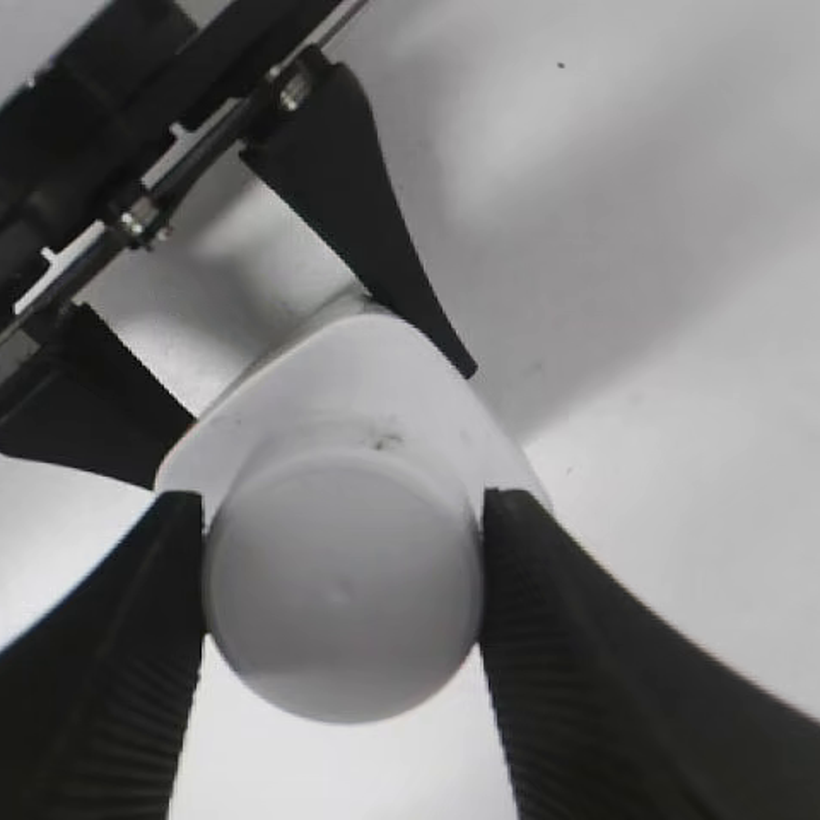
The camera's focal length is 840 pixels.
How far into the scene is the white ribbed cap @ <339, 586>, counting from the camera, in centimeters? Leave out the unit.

10.7

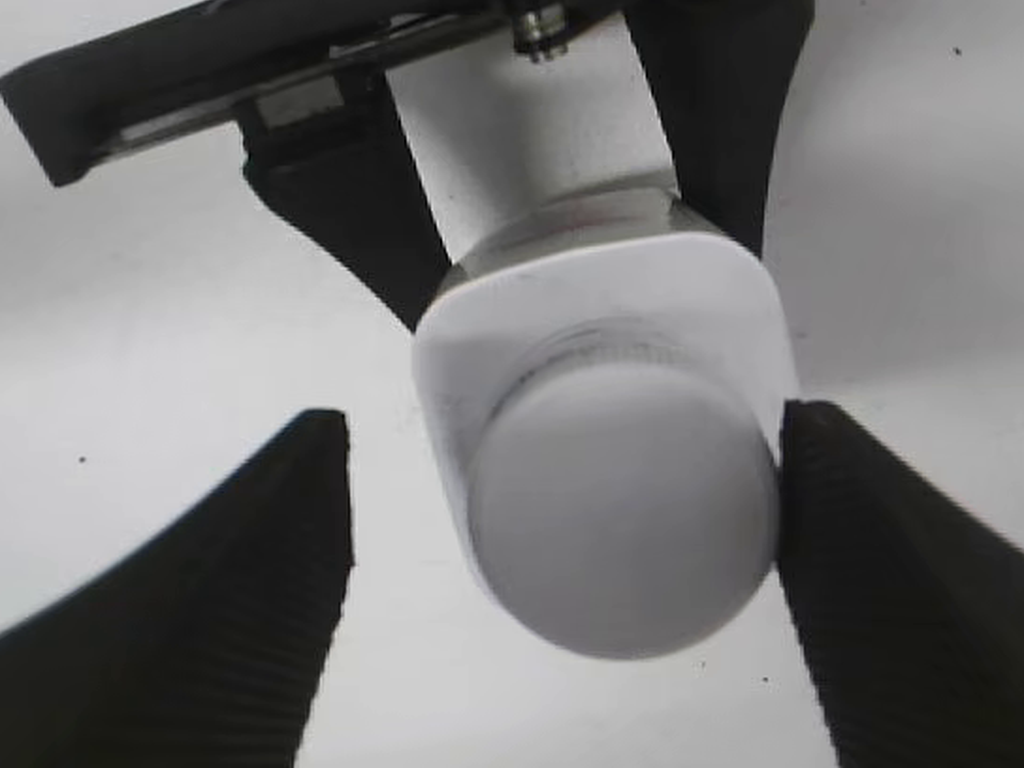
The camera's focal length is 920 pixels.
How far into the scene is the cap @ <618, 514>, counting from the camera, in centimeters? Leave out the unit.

10.9

